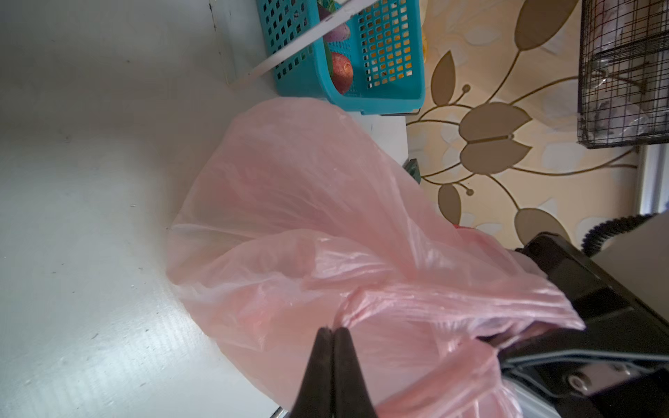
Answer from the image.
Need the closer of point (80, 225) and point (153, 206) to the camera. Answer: point (80, 225)
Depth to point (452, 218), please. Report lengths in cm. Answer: 63.5 centimetres
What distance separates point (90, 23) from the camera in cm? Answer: 16.5 centimetres
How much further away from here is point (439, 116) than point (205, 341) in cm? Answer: 36.9 centimetres
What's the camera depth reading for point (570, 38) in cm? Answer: 42.9 centimetres
